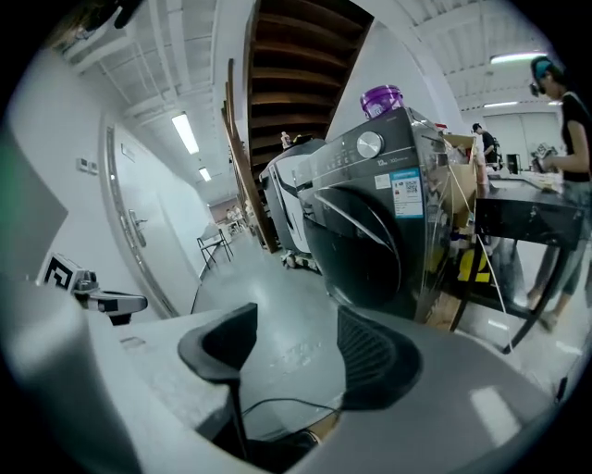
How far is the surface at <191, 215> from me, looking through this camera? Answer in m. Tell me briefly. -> In this image, the depth of the surface at <191, 215> is roughly 2.70 meters.
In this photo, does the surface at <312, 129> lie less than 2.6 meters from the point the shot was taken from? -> Yes
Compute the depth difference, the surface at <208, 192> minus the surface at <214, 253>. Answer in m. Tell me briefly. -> The front-to-back separation from the surface at <214, 253> back to the surface at <208, 192> is 0.68 meters.
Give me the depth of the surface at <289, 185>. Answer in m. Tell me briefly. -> Relative to the camera, the surface at <289, 185> sits at a depth of 1.00 meters.
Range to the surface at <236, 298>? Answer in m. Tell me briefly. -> The depth of the surface at <236, 298> is 1.27 meters.
